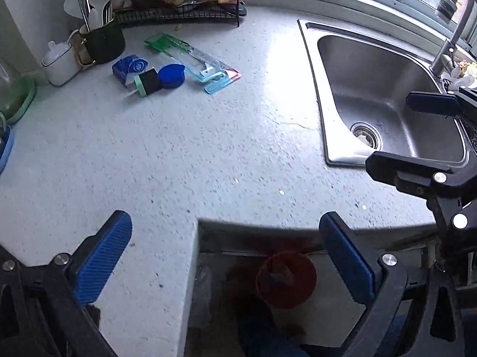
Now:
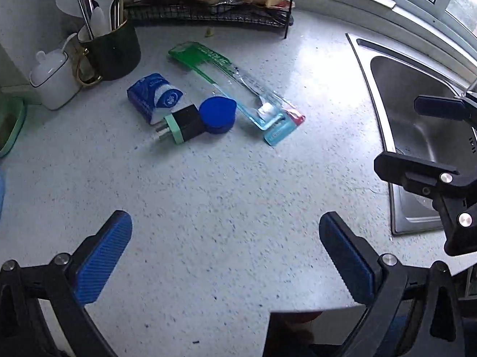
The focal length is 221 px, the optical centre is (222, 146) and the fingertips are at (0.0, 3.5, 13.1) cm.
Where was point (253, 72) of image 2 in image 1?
[206, 50]
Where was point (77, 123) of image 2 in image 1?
[74, 93]
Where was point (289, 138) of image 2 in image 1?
[224, 89]
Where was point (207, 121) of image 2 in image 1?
[162, 79]
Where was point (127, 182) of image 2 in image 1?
[104, 123]
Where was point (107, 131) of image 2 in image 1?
[95, 95]
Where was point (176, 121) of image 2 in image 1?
[140, 79]
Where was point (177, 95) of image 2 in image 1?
[144, 64]
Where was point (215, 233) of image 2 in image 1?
[159, 151]
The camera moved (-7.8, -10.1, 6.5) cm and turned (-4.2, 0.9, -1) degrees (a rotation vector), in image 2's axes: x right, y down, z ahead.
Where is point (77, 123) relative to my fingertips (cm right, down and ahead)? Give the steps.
Same point in image 1: (74, 93)
Lens distortion: too large to triangulate
Depth by eye: about 26.9 cm
Right of the camera: about -21.0 cm
Down from the camera: about -3.3 cm
From the fingertips = (right, down, depth) - fingertips = (-21.0, -3.3, 26.9) - (0.0, 3.5, 13.1) = (-21.0, -6.8, 13.8) cm
Between the fingers? no
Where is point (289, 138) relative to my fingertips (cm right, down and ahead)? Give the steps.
Same point in image 1: (224, 89)
Lens distortion: small
Corrected for the turn = (224, 89) rotated by (4.2, -0.9, 1) degrees = (222, 71)
Parallax in x = 222 - 289 = -67 px
Pixels from centre = 222 - 222 = 0 px
Depth = (focal length * move right - pixels from centre * move ahead) / parallax = (221 * (-7.8) - 0 * 6.5) / (-67) = (-1723.8 - 0) / (-67) = -1723.8 / (-67) = 25.7 cm
Right of the camera: about 8.0 cm
Down from the camera: about -1.0 cm
From the fingertips = (right, down, depth) - fingertips = (8.0, -1.0, 25.7) - (0.0, 3.5, 13.1) = (8.0, -4.5, 12.6) cm
Between the fingers? no
